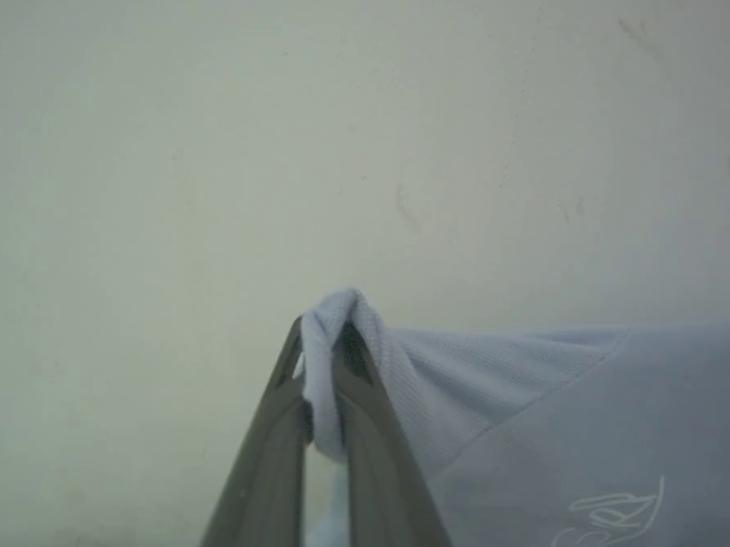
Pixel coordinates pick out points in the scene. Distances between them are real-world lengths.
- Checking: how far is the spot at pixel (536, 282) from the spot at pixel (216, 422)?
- 287 millimeters.
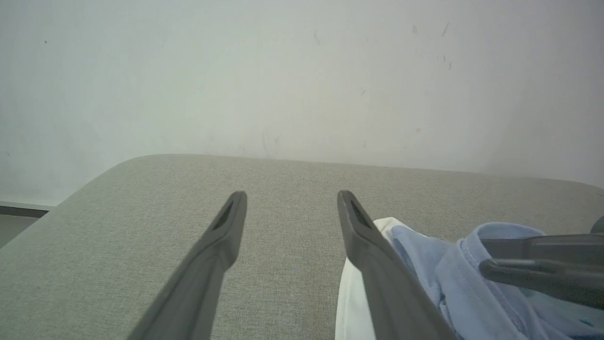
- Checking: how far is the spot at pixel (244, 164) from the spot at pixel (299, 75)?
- 246 millimeters.
